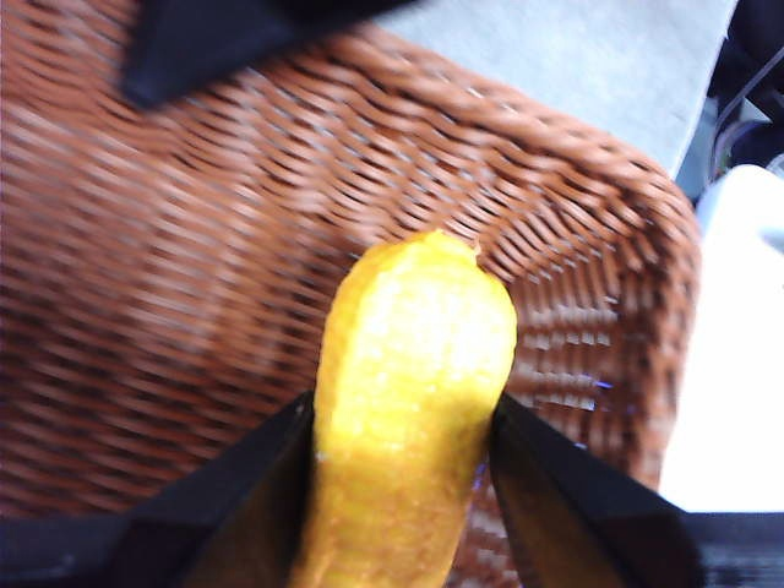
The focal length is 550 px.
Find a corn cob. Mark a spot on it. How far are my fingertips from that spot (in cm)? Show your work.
Where the fingertips would meet: pixel (400, 407), depth ~ 13.3 cm
Corn cob: pixel (410, 406), depth ~ 11.7 cm
Forward = object depth - fingertip depth = 11.7 - 13.3 = -1.6 cm
Right of the fingertips ~ 0.2 cm
Down from the fingertips ~ -0.3 cm
Total distance = sqrt(forward**2 + right**2 + down**2) = sqrt((-1.6)**2 + 0.2**2 + (-0.3)**2) = 1.6 cm
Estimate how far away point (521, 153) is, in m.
0.186
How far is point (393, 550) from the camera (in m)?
0.119
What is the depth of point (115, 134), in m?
0.210
